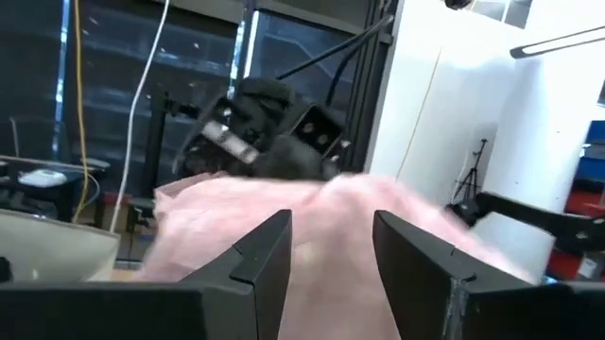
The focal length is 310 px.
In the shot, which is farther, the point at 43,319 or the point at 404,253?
the point at 404,253

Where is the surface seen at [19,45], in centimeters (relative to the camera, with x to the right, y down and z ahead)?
(-220.2, -98.4, 233.9)

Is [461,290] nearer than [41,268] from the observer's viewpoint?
Yes

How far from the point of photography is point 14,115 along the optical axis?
237.8 cm

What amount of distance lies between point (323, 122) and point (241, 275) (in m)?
0.244

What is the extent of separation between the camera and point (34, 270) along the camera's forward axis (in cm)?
63.7

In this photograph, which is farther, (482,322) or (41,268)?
(41,268)

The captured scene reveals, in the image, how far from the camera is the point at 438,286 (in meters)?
0.063

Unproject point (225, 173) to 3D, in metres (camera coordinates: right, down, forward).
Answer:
(-0.060, 0.000, 0.230)

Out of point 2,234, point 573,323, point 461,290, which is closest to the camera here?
point 573,323

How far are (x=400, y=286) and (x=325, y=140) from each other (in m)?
0.221

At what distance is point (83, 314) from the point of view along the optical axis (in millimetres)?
36

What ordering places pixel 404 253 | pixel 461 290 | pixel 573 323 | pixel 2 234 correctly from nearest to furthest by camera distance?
pixel 573 323
pixel 461 290
pixel 404 253
pixel 2 234

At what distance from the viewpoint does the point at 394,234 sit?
0.085m

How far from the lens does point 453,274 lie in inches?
2.42

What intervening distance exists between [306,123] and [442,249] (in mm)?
232

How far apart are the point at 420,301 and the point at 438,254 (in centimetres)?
1.2

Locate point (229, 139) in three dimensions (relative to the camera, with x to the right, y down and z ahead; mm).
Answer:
(-56, -25, 227)

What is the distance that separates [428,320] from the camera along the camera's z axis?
6.8 centimetres

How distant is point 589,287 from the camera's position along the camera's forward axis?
0.034 meters

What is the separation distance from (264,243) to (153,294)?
43mm

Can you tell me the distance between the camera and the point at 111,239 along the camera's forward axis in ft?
2.191

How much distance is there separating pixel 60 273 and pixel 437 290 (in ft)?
2.705
